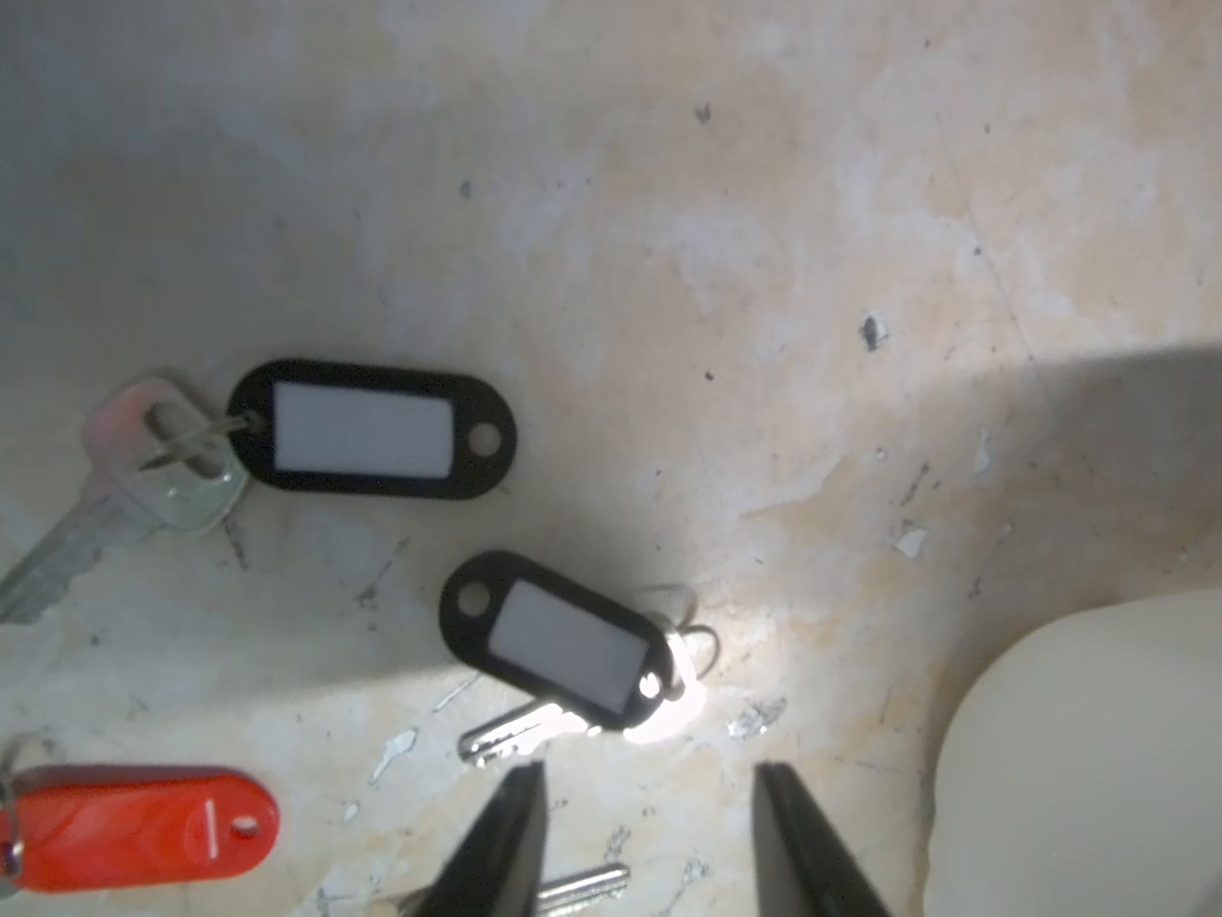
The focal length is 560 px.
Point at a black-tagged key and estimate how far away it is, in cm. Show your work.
Location: (348, 429)
Endpoints: (368, 492), (375, 366)
Size in pixels = √((375 − 368)² + (492 − 366)²) = 126 px
True size ≈ 2.2 cm
Depth = focal length × true size / size in pixels = 560 × 2.2 / 126 = 9.8 cm
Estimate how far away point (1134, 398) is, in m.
0.131
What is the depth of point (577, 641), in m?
0.120
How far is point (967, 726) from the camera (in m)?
0.133
